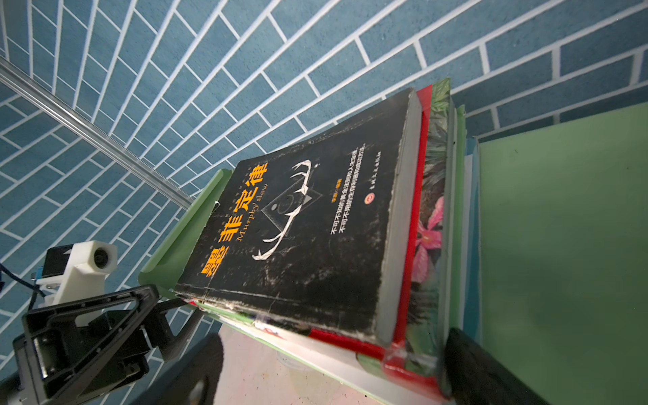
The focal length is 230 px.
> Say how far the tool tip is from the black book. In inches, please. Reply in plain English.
Estimated at 2.2 in.
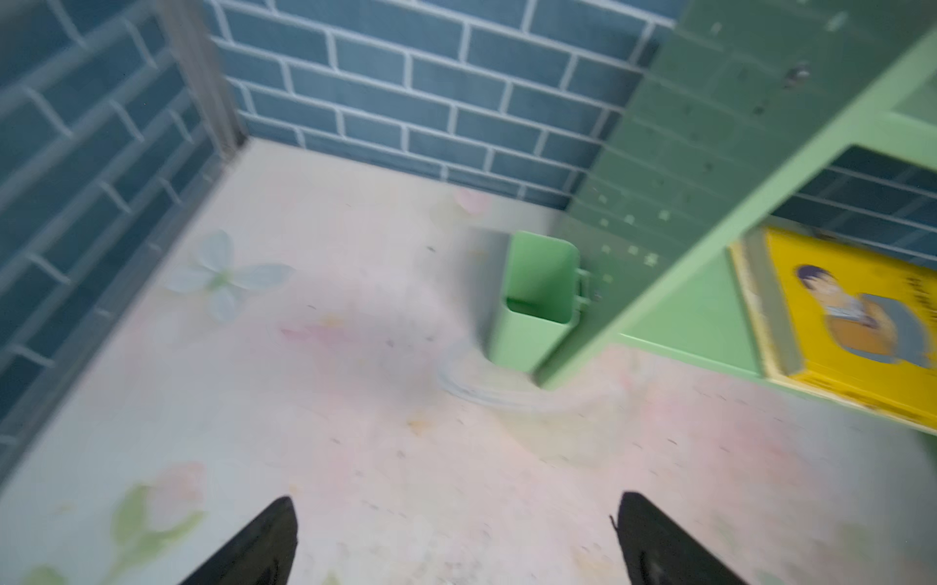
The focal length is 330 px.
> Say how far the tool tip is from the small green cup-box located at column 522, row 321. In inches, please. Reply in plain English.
Estimated at 7.6 in.
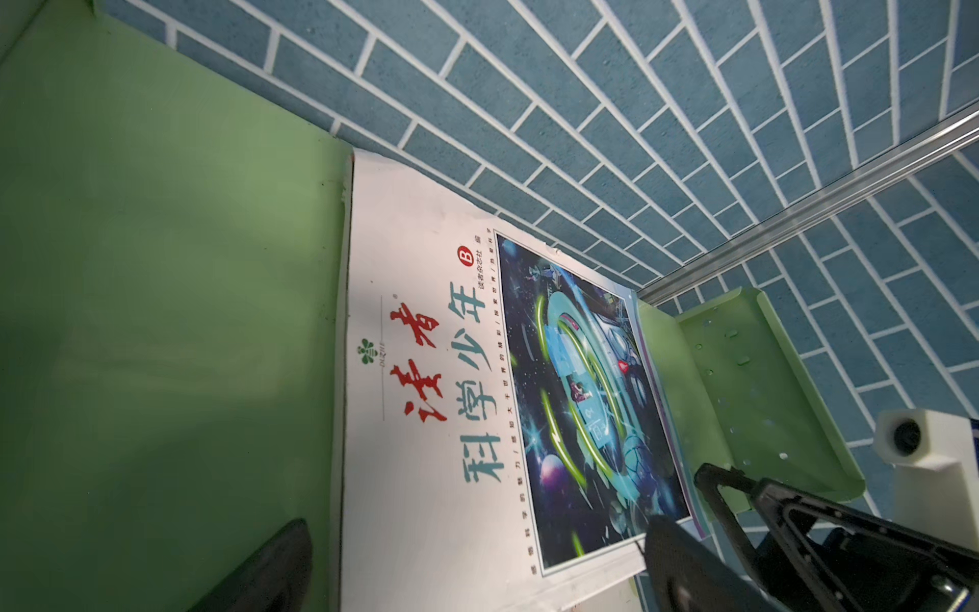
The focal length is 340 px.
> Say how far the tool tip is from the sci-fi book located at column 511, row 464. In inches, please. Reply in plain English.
Estimated at 2.3 in.
